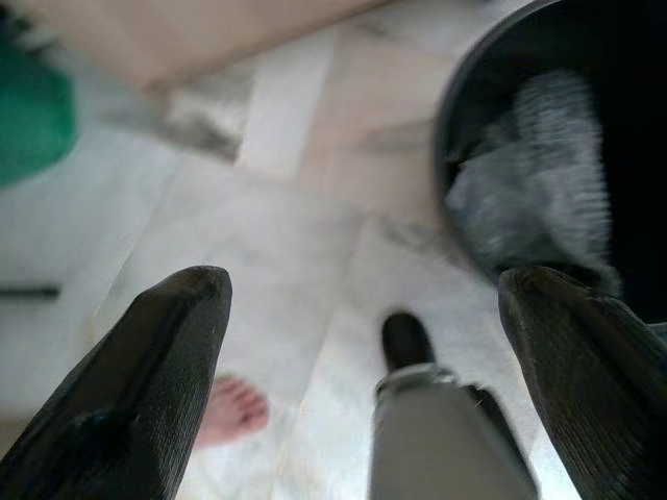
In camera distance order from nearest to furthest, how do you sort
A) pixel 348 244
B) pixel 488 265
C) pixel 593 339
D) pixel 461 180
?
pixel 593 339
pixel 488 265
pixel 461 180
pixel 348 244

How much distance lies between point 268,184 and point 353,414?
1.229 feet

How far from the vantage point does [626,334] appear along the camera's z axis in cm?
6.6

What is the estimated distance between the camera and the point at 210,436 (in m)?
0.617

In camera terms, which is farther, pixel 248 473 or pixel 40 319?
pixel 40 319

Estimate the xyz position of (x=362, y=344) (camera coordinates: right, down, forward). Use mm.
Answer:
(36, 140, 627)

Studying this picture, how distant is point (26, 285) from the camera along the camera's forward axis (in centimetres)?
80.5

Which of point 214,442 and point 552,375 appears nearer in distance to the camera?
point 552,375

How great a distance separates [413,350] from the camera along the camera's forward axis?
1.909 ft

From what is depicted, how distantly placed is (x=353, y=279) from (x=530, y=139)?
312mm

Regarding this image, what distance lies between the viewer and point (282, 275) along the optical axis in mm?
658

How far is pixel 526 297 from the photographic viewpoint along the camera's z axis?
8.8 centimetres

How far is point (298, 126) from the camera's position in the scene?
68.5 cm

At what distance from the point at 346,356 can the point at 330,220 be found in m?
0.208

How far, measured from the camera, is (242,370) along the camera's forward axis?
64.8cm

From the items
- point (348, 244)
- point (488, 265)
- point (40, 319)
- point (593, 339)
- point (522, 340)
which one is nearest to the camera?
point (593, 339)

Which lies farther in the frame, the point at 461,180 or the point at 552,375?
the point at 461,180

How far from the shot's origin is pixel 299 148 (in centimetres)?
68.0

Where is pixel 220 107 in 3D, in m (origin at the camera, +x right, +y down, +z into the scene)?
(-0.197, -0.239, 0.711)

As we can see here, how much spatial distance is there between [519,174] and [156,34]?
18.69 inches

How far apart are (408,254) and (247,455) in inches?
15.19

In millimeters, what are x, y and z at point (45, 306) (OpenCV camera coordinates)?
(-546, 106, 786)

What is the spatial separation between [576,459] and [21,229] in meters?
1.011
